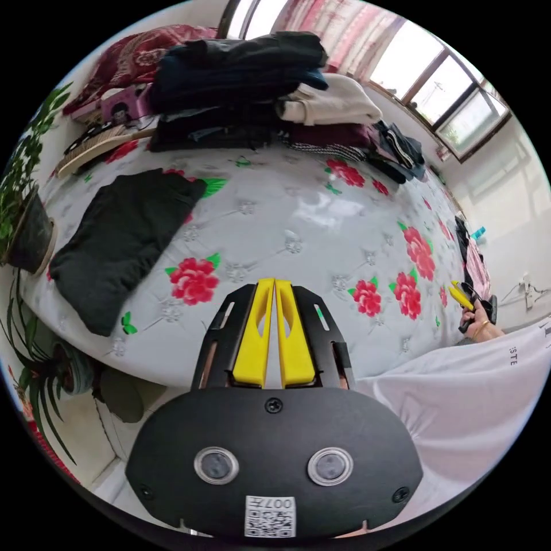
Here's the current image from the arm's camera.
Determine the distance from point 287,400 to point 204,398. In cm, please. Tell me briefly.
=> Straight-line distance, point 287,400 to point 204,398: 3.0cm.
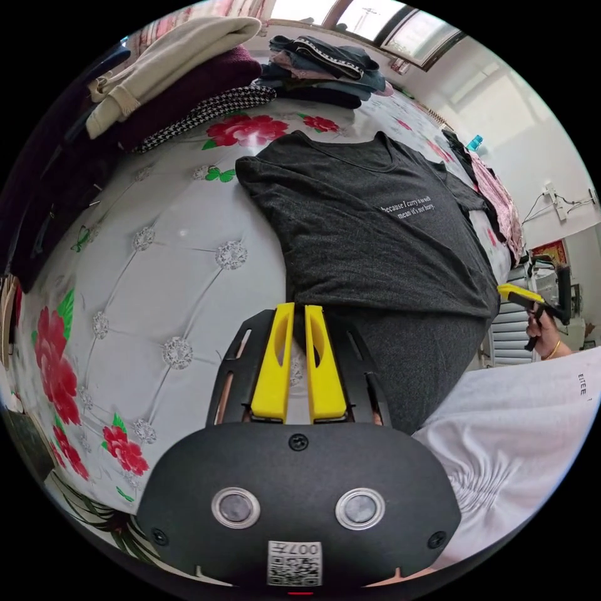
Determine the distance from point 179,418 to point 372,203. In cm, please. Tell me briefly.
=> Straight-line distance, point 179,418 to point 372,203: 44.8cm.
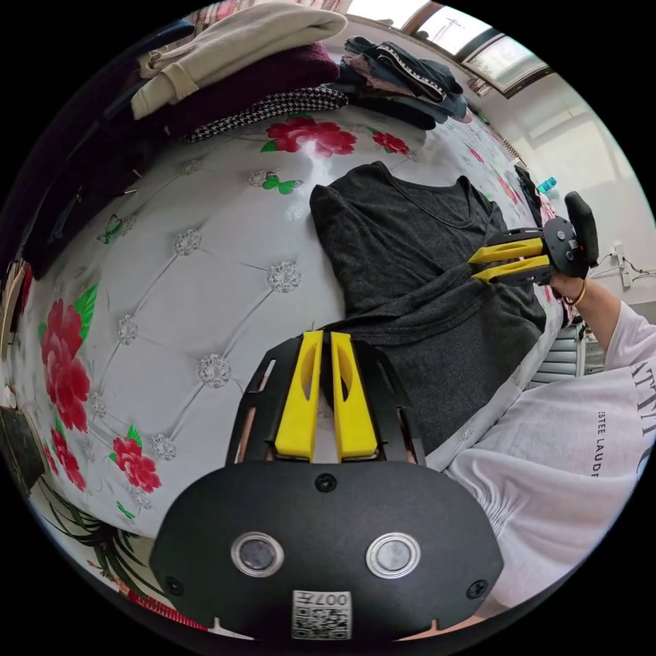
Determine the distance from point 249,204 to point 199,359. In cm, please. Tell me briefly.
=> Straight-line distance, point 249,204 to point 199,359: 21.6cm.
